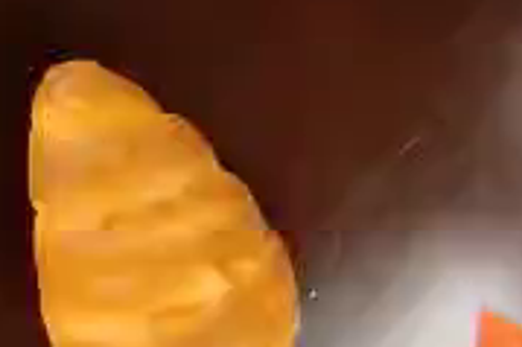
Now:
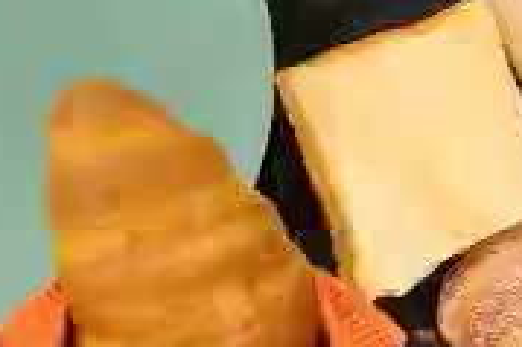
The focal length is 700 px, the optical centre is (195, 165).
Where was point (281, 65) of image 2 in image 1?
out of view
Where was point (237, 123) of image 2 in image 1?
out of view
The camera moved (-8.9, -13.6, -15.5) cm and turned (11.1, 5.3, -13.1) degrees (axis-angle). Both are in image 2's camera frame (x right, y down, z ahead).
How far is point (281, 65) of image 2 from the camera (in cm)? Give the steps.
In image 1: out of view, so can't triangulate
Estimated depth: about 33.0 cm
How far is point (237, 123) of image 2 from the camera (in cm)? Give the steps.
In image 1: out of view, so can't triangulate
Estimated depth: about 32.2 cm
